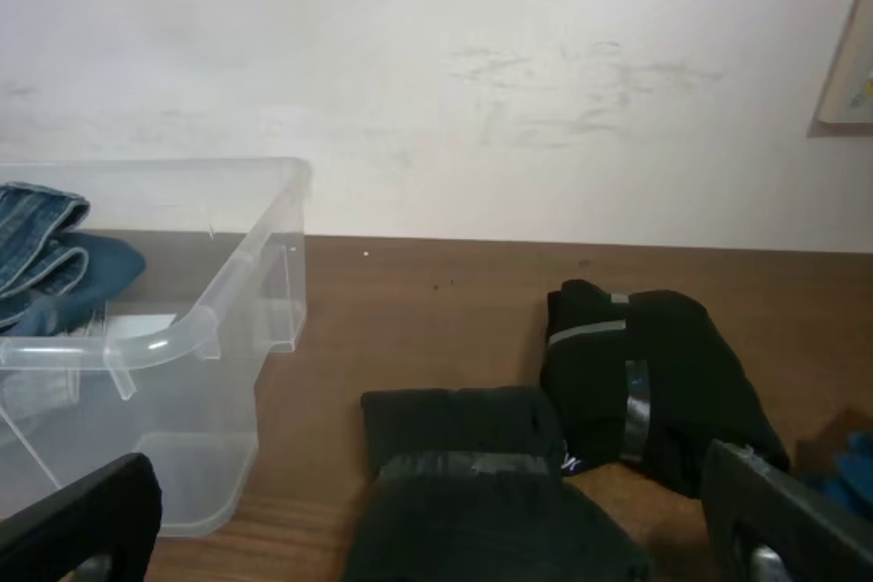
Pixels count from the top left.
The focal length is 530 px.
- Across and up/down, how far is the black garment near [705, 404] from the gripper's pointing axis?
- 16.7 centimetres to the right, then 11.1 centimetres down.
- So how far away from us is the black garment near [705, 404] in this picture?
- 29.5 centimetres.
